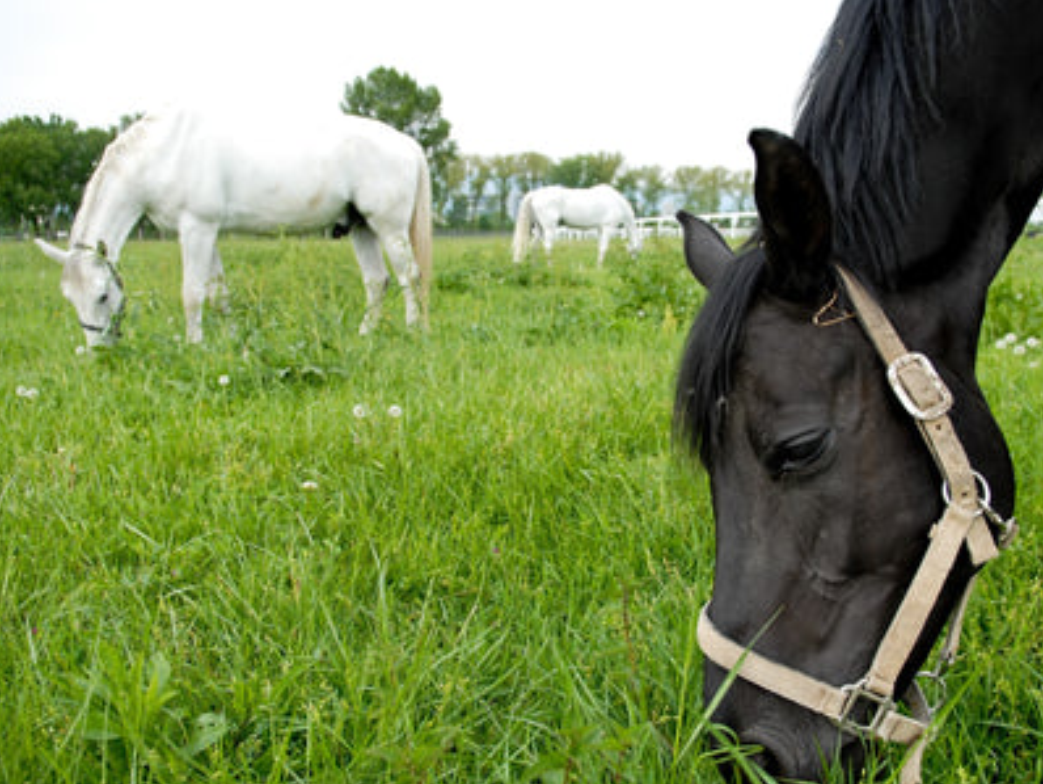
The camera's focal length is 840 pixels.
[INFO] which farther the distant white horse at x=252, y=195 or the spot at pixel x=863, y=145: distant white horse at x=252, y=195
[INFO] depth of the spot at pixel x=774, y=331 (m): 1.072
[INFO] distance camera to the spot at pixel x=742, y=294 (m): 1.082
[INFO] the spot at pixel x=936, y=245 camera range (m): 1.121
